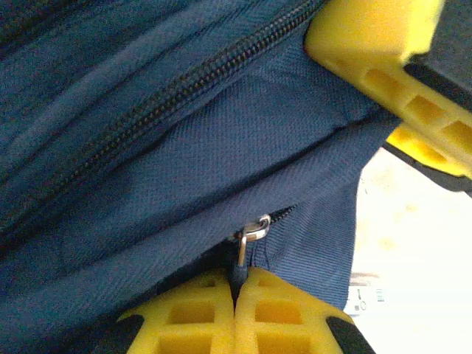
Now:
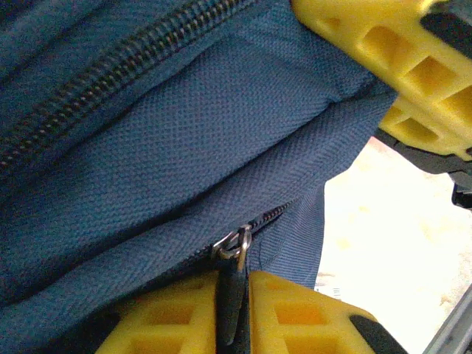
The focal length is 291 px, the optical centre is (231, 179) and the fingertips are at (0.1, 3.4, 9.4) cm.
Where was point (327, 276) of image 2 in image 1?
[369, 277]
